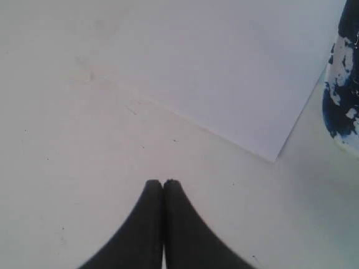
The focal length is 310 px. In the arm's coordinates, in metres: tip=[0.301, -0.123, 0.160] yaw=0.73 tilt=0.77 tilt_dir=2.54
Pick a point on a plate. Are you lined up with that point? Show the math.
Plate: at (340, 97)
Where the gripper would land, going straight down: (200, 225)
Gap right in the image ≈ 0.119 m
Gap up in the image ≈ 0.097 m
Image right, in the arm's axes = (cos(yaw), sin(yaw)) = (cos(0.73), sin(0.73)) = (0.745, 0.667)
Image up, in the arm's axes = (-sin(yaw), cos(yaw)) = (-0.667, 0.745)
Move = gap right × image right + gap up × image up = 0.119 × (0.745, 0.667) + 0.097 × (-0.667, 0.745) = (0.024, 0.152) m
Target = tip + move = (0.301, -0.123) + (0.024, 0.152) = (0.325, 0.029) m
Distance to move = √(0.024² + 0.152²) = 0.154 m
Lined up (within 0.02 m)? 0.154 ≥ 0.02, so no
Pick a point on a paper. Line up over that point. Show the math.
Paper: at (221, 60)
Where the gripper would land, going straight down: (200, 225)
Gap right in the image ≈ 0.029 m
Gap up in the image ≈ 0.155 m
Image right, in the arm's axes = (cos(yaw), sin(yaw)) = (cos(0.73), sin(0.73)) = (0.745, 0.667)
Image up, in the arm's axes = (-sin(yaw), cos(yaw)) = (-0.667, 0.745)
Move = gap right × image right + gap up × image up = 0.029 × (0.745, 0.667) + 0.155 × (-0.667, 0.745) = (-0.082, 0.135) m
Target = tip + move = (0.301, -0.123) + (-0.082, 0.135) = (0.219, 0.012) m
Distance to move = √((-0.082)² + 0.135²) = 0.158 m
Lined up before the move (within 0.02 m)? 0.158 ≥ 0.02, so no
